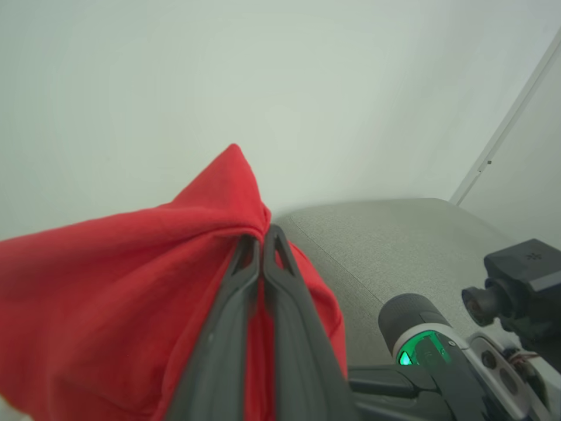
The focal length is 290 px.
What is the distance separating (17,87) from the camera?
32.2cm

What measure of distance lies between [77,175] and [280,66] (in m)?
0.41

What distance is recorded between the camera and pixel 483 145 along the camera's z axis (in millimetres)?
1594

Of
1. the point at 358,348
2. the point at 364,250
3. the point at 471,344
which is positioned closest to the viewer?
the point at 471,344

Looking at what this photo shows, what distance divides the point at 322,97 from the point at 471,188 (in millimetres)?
1475

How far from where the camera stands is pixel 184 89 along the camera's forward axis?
46.1cm

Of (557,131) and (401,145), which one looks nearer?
(401,145)

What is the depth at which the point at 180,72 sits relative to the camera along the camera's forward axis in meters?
0.44

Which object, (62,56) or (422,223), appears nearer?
(62,56)

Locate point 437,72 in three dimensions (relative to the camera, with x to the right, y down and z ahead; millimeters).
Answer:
(488, -428, 896)

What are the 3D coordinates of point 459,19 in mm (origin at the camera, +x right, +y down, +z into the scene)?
(508, -545, 817)

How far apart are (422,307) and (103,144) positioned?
476mm

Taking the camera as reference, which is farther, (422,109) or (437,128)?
(437,128)

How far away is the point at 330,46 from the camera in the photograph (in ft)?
1.96

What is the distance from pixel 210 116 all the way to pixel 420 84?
2.267ft

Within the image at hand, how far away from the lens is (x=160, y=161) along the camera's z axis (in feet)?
1.65

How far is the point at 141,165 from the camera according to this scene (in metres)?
0.48

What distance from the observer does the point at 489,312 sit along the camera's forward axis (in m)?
0.15

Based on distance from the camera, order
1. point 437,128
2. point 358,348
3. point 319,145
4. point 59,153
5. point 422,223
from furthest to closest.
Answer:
point 437,128, point 422,223, point 319,145, point 358,348, point 59,153

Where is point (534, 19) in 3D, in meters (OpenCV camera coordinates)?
(1.011, -0.759, 1.123)

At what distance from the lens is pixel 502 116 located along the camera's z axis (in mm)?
1519

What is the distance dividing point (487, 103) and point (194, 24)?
4.570 feet

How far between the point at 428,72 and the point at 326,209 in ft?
1.69
